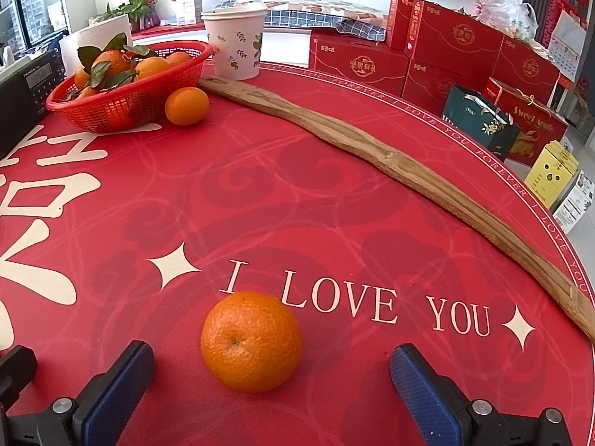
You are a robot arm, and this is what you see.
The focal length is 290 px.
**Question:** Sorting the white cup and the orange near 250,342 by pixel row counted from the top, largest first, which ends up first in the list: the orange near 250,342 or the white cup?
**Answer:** the orange

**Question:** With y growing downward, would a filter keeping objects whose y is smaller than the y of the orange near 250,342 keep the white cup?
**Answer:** yes

